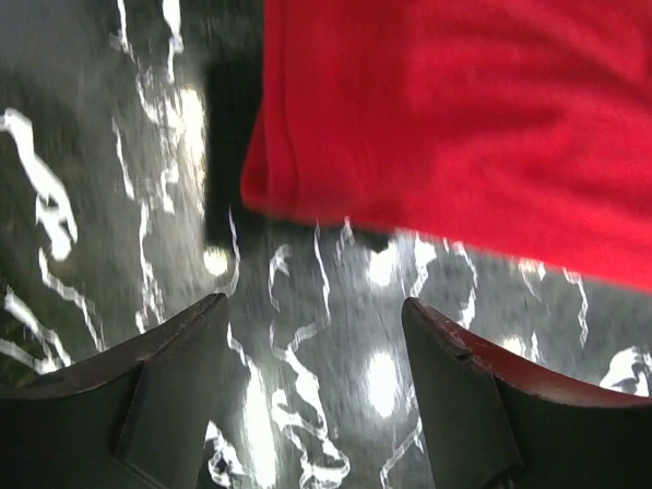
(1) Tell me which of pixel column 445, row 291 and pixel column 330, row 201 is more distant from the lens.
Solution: pixel column 445, row 291
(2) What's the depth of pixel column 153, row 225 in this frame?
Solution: 0.159 m
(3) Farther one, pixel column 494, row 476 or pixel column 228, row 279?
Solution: pixel column 228, row 279
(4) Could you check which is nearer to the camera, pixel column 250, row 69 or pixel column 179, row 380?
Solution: pixel column 179, row 380
